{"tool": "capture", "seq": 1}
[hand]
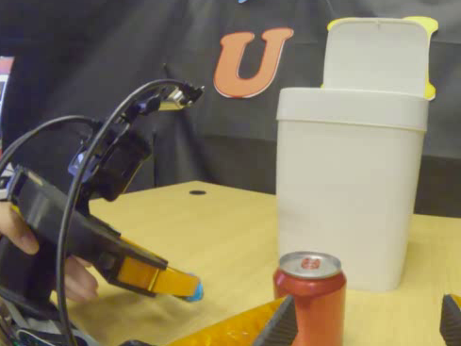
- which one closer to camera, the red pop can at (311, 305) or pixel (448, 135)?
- The red pop can at (311, 305).
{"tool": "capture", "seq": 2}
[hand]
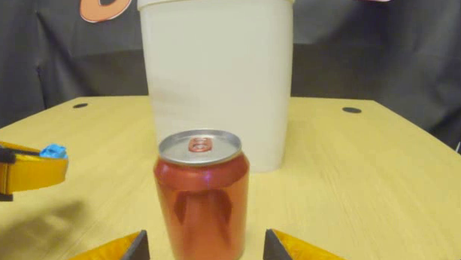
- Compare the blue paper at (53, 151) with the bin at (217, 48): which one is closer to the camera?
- The blue paper.
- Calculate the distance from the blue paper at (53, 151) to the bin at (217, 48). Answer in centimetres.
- 22.0 cm.
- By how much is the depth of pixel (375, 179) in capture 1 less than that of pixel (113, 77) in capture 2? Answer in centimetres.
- 49.8 cm.
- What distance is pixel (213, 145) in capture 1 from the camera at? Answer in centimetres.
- 111.2 cm.
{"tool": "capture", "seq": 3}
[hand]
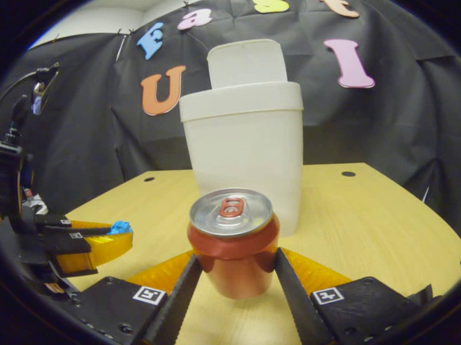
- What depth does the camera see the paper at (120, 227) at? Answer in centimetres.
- 19.2 cm.
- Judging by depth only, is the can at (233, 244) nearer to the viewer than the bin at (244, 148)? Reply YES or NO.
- YES.
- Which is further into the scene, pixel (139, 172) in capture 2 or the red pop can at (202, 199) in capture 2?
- Pixel (139, 172) in capture 2.
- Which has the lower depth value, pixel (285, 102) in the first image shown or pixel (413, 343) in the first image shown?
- Pixel (413, 343) in the first image shown.
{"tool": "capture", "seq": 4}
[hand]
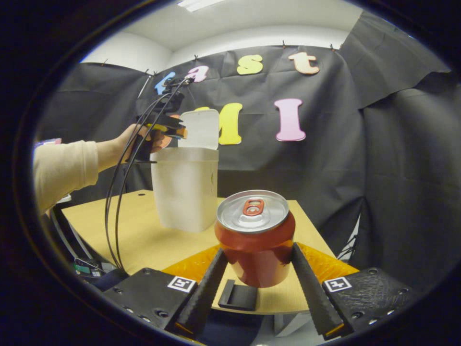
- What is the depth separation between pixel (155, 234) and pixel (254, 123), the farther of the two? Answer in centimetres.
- 44.9 cm.
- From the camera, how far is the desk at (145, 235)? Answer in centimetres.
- 40.3 cm.
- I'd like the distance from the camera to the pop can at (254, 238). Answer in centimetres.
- 8.9 cm.
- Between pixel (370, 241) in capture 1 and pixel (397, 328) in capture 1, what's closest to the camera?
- Pixel (397, 328) in capture 1.
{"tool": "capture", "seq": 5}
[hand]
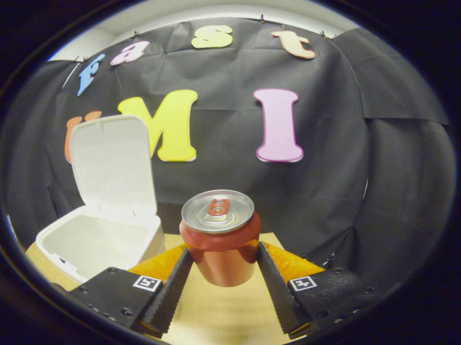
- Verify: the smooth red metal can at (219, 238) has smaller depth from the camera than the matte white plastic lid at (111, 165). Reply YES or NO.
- YES.
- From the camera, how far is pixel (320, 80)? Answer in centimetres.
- 44.2 cm.
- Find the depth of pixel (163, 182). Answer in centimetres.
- 53.6 cm.
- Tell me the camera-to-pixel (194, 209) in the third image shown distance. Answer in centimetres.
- 11.1 cm.
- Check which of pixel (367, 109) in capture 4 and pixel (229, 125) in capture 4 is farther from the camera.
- Pixel (229, 125) in capture 4.
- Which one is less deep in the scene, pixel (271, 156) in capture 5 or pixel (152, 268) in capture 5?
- Pixel (152, 268) in capture 5.
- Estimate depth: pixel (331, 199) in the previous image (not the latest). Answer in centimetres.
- 70.7 cm.
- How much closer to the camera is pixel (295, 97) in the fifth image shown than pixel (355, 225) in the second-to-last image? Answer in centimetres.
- 18.5 cm.
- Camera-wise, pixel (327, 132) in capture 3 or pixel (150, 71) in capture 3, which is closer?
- Pixel (327, 132) in capture 3.
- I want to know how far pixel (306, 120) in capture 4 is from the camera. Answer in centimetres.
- 73.4 cm.
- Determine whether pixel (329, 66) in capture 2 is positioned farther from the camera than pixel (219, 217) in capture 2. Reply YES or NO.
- YES.
